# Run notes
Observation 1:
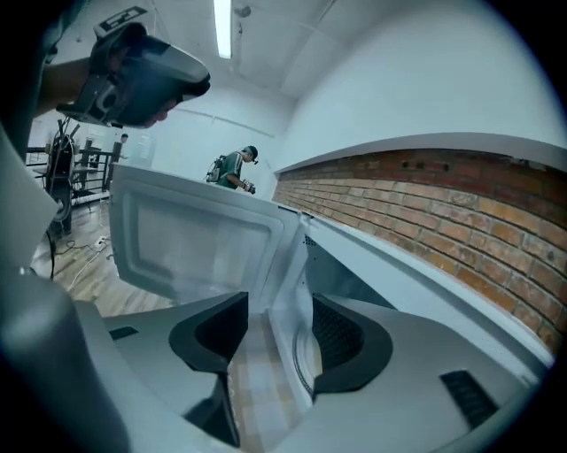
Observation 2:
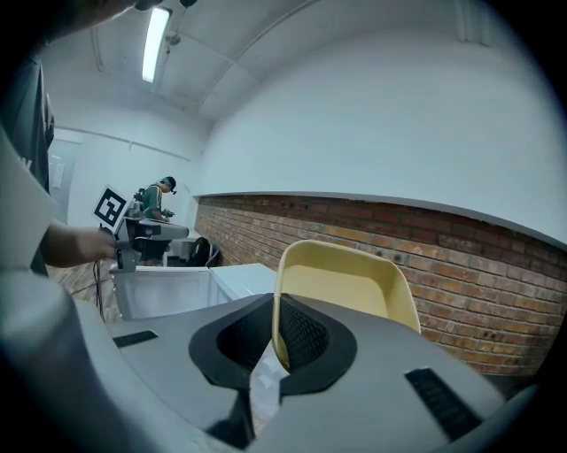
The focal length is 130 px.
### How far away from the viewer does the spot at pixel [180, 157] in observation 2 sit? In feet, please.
6.8

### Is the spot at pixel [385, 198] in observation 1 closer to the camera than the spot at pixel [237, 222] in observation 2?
yes

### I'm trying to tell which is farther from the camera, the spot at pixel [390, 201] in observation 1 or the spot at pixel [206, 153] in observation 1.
spot at pixel [206, 153] in observation 1

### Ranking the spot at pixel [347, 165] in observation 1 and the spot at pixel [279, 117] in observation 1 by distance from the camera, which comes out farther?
spot at pixel [279, 117] in observation 1

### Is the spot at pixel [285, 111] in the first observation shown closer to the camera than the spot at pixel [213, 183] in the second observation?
no

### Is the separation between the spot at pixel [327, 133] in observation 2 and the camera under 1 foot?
no

